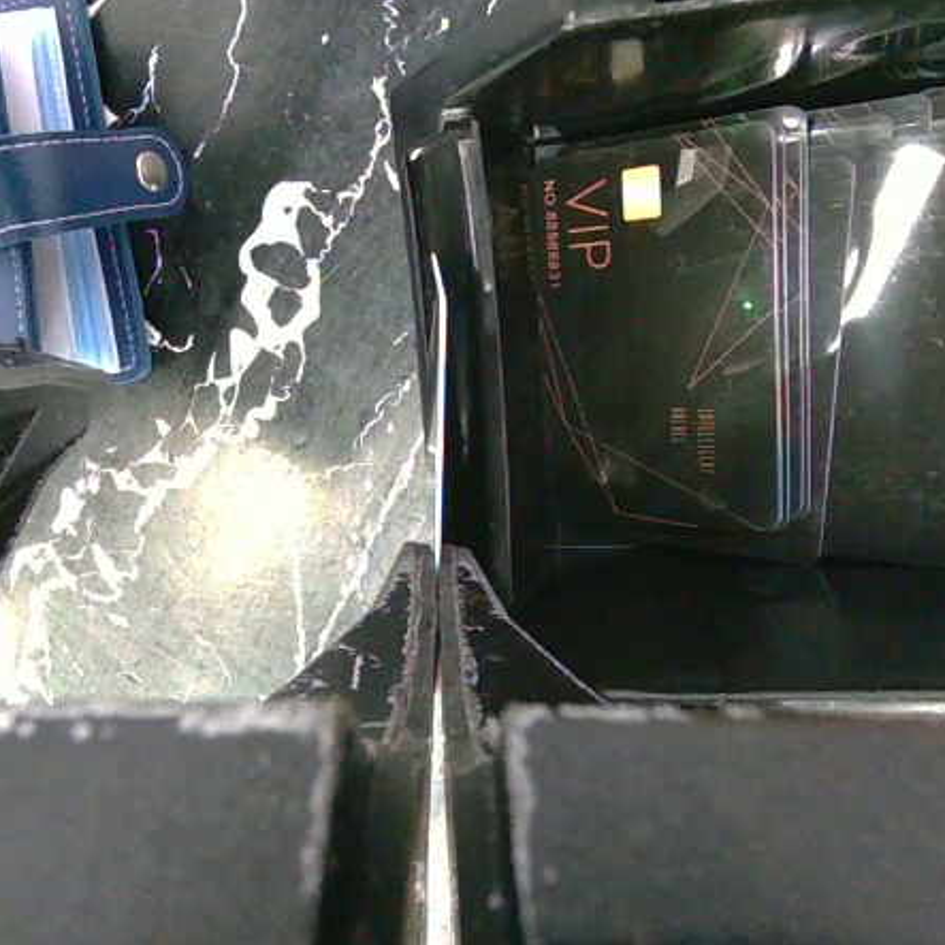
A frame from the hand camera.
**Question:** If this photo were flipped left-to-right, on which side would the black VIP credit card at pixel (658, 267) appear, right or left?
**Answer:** left

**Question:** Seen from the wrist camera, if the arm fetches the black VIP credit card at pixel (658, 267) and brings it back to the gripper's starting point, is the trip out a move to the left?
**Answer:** no

